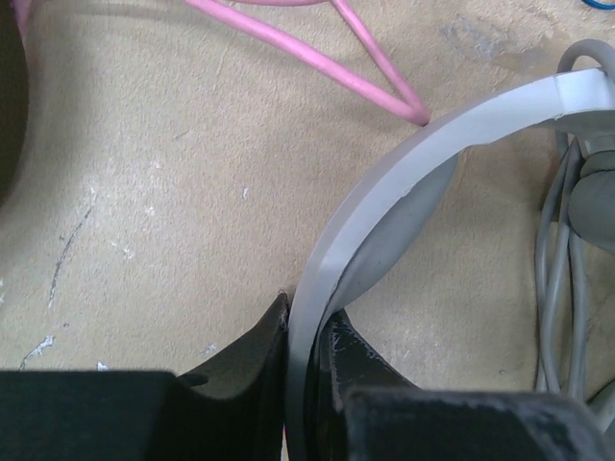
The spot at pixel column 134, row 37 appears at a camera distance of 14.3 cm.
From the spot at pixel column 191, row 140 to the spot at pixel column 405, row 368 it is 11.7 cm.
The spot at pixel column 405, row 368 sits 15.9 cm from the camera.
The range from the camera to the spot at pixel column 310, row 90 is 14.9 cm.
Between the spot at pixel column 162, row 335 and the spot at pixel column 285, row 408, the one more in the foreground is the spot at pixel column 285, row 408.
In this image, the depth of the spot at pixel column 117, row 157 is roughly 14.5 cm.
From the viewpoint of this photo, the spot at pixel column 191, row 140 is 14.7 cm away.
